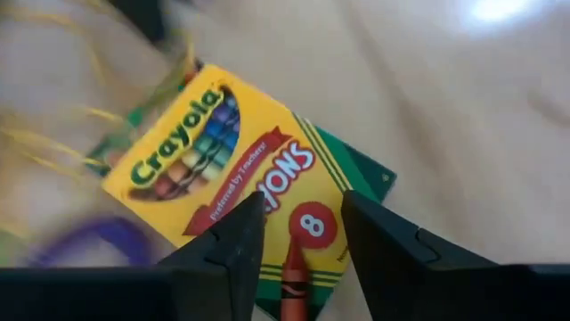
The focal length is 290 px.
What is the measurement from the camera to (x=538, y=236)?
11.6cm

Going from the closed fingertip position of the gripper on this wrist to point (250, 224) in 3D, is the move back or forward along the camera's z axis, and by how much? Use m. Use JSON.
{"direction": "back", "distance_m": 0.030}

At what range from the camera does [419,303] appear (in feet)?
0.197

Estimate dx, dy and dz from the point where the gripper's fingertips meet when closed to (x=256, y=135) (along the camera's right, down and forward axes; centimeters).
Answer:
(-2.1, -2.8, 0.2)

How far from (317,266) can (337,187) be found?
0.029 m

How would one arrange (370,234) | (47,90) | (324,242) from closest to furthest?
1. (370,234)
2. (324,242)
3. (47,90)

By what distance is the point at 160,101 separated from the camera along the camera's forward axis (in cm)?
12.2

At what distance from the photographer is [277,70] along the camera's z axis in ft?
0.424

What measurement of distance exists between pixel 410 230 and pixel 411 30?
11.1 centimetres

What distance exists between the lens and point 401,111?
12.8 cm

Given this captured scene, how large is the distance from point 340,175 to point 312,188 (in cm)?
1.2

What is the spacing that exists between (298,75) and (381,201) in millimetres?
65

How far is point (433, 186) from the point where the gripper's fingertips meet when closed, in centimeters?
5.2

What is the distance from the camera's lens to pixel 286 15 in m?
0.139

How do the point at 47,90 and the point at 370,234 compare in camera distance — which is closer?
the point at 370,234

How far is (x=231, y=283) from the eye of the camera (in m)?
0.060

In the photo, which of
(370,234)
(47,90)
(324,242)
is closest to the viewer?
(370,234)

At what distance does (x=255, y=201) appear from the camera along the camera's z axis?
0.096 metres

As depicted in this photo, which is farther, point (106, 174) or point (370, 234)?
point (106, 174)

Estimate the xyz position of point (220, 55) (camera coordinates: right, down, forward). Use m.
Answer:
(-0.028, -0.047, 0.131)

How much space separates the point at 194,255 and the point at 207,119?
6.3 centimetres

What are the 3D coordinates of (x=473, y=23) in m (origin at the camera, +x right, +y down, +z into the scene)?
(0.097, -0.070, 0.147)

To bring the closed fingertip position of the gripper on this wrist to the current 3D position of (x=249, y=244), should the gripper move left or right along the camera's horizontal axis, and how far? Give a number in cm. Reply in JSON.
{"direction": "left", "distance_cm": 1.9}

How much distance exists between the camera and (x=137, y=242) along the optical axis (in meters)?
0.107

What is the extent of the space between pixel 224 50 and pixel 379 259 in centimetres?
10.7

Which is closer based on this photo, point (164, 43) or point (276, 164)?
point (276, 164)

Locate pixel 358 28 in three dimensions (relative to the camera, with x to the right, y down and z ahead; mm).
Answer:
(36, -64, 140)
